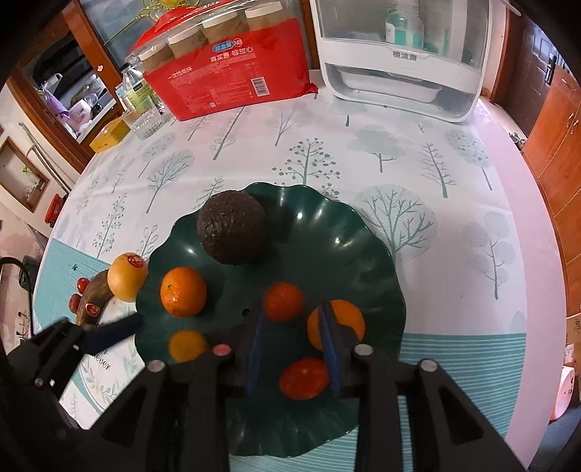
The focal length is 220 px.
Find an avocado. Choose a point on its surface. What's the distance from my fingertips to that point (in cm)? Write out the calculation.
Where the fingertips would meet: pixel (293, 310), depth ≈ 12.9 cm
Avocado: pixel (232, 229), depth ≈ 16.1 cm
Ahead = object depth - fingertip depth = 16.1 - 12.9 = 3.2 cm
Right of the fingertips ≈ -4.5 cm
Down from the fingertips ≈ -5.2 cm
Total distance = sqrt(ahead^2 + right^2 + down^2) = sqrt(3.2^2 + (-4.5)^2 + (-5.2)^2) = 7.6 cm
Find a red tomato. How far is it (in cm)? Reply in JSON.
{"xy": [304, 378], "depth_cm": 13.0}
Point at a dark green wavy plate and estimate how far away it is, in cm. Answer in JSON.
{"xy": [363, 247], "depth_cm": 17.1}
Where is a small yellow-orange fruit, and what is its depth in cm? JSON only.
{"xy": [187, 345], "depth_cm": 15.1}
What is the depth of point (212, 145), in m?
0.302
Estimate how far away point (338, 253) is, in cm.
18.1
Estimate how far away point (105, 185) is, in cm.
35.1
